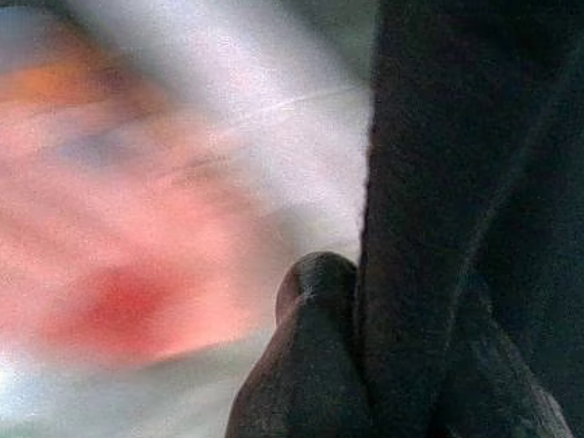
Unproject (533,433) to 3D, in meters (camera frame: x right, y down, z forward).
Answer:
(0.025, 0.022, 0.053)

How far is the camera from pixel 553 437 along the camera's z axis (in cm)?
5.3

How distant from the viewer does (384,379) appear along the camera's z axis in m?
0.059

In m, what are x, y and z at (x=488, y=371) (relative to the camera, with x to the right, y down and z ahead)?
(0.022, 0.017, 0.057)

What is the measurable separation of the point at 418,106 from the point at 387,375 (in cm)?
3.0

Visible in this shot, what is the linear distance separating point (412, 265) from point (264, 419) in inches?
0.90

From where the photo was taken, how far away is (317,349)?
0.061 m

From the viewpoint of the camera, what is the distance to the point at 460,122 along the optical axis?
58 mm

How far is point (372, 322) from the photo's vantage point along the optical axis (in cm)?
6.1

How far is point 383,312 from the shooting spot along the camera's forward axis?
0.060 m

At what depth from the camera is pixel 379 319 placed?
0.060 metres

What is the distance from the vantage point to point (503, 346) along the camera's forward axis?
61 mm

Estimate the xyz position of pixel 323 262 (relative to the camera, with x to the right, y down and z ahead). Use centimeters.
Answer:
(0.4, 0.6, 7.6)

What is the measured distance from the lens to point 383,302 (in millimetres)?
60
